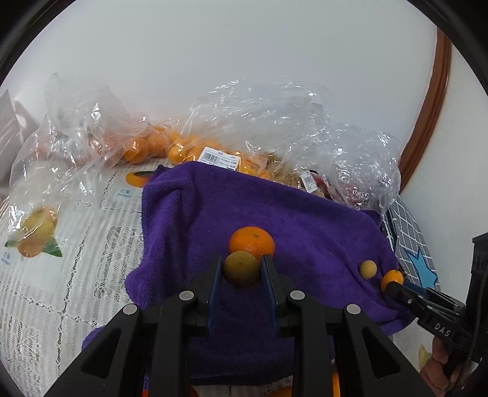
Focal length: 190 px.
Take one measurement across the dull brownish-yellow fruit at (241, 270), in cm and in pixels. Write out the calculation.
Physical size ≈ 2.3 cm
Opposite edges: (241, 286), (242, 250)
Size in pixels = √((242 − 241)² + (286 − 250)²) = 36 px
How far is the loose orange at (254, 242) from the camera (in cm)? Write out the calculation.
Physical size ≈ 4.0 cm
Opposite edges: (231, 236), (275, 248)
Size in pixels = √((275 − 231)² + (248 − 236)²) = 46 px
Distance = focal length × physical size ÷ size in pixels = 190 × 4.0 ÷ 46 = 16.5 cm
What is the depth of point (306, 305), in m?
0.069
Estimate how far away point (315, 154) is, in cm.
32.0
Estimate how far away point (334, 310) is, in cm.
6.8
